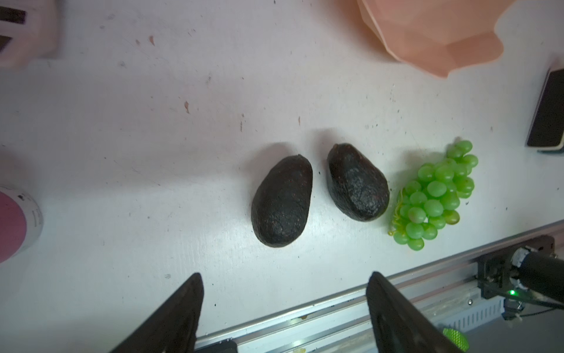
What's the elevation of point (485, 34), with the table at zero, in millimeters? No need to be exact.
46 millimetres

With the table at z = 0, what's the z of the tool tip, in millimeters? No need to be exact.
138 millimetres

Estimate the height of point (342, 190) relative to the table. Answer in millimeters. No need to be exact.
43 millimetres

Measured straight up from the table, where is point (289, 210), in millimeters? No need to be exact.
53 millimetres

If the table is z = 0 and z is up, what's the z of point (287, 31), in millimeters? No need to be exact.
0 millimetres

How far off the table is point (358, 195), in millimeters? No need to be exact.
50 millimetres

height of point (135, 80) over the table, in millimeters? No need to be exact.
0 millimetres

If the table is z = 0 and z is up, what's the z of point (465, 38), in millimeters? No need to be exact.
34 millimetres

